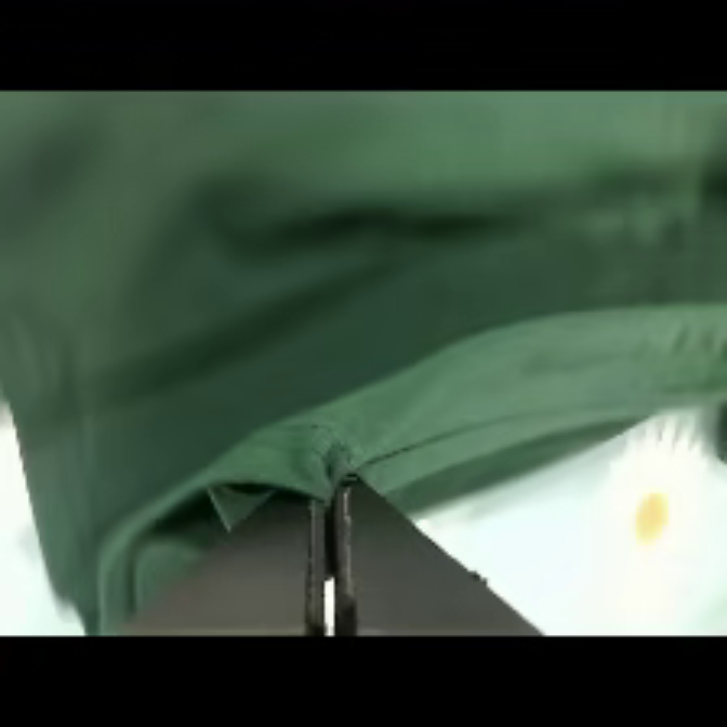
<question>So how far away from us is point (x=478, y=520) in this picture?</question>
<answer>It's 39.3cm away.</answer>
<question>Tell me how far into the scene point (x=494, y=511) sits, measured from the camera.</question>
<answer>Roughly 39.9cm.</answer>
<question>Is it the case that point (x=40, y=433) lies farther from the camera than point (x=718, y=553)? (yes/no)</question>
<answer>no</answer>
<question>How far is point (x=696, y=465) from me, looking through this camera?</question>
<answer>I'd say 50.6cm.</answer>
